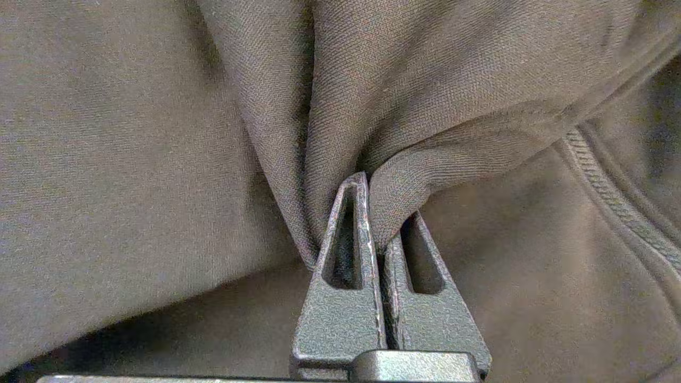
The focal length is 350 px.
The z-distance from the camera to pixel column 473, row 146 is 0.133 m.
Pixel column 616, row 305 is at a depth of 0.154 m.
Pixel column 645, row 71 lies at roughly 0.167 m from the camera.
